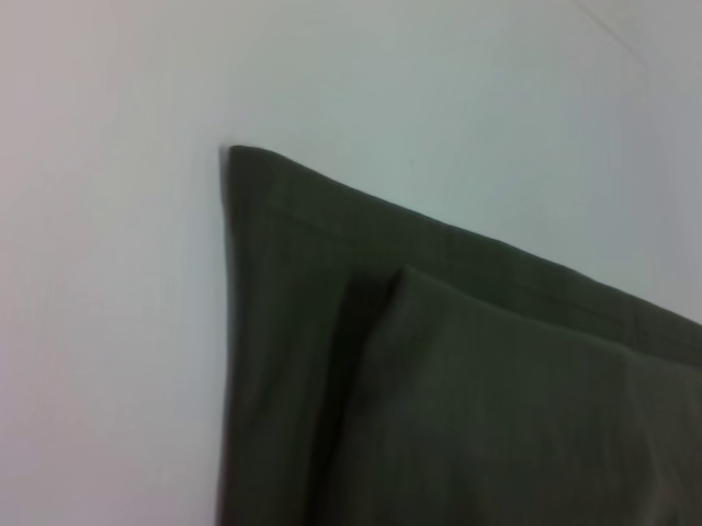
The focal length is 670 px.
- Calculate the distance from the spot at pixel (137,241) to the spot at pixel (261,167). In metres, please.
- 0.054 m
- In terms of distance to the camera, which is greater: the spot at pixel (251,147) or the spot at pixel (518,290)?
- the spot at pixel (518,290)
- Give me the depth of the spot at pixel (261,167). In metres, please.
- 0.223 m
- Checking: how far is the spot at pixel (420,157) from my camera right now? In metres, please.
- 0.285 m
